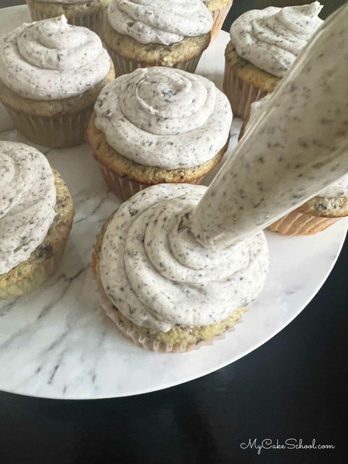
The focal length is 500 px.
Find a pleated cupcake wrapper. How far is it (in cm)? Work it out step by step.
Pixel: (153, 343)
Endpoints: (107, 315), (222, 338)
Size in the image = √((222 − 107)² + (338 − 315)²) = 117 px
Actual size ≈ 4.9 cm
Distance from the camera = focal length × actual size / size in the image = 500 × 4.9 / 117 = 20.9 cm
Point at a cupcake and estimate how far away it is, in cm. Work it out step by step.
Pixel: (173, 273)
Endpoints: (103, 226), (240, 319)
Size in the image = √((240 − 103)² + (319 − 226)²) = 166 px
Actual size ≈ 6.5 cm
Distance from the camera = focal length × actual size / size in the image = 500 × 6.5 / 166 = 19.6 cm
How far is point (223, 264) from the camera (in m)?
0.194
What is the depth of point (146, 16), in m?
0.269
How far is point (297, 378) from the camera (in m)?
0.251
